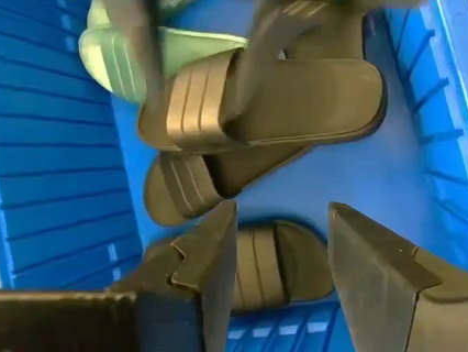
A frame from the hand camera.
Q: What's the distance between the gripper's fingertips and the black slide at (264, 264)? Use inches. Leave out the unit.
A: 12.3
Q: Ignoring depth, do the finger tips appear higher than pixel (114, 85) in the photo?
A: no
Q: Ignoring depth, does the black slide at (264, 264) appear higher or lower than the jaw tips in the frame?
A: lower
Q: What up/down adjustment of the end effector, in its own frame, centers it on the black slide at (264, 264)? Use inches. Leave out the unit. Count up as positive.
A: -7.8
